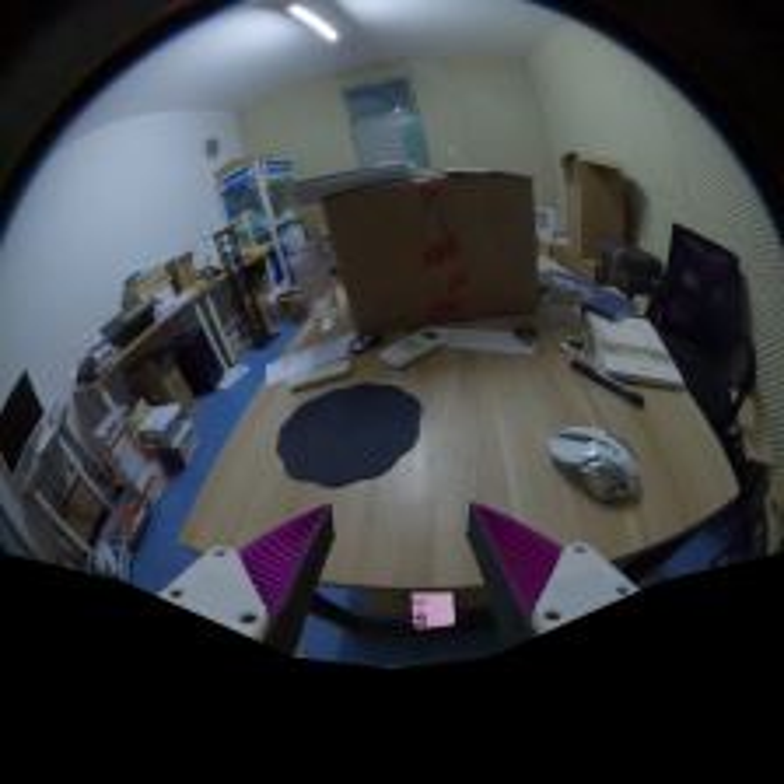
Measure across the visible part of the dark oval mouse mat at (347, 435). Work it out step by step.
True span ≈ 21.0 cm
Endpoints: (278, 453), (417, 418)
Span in the image = √((417 − 278)² + (453 − 418)²) = 143 px
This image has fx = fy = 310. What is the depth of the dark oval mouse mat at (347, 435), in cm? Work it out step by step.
Distance = focal length × true span / span in the image = 310 × 21.0 / 143 = 45.5 cm
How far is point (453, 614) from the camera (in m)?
0.415
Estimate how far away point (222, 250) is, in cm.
210.8
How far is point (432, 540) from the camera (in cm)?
28.1
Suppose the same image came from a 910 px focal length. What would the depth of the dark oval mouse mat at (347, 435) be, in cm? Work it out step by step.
Distance = focal length × true span / span in the image = 910 × 21.0 / 143 = 133.6 cm
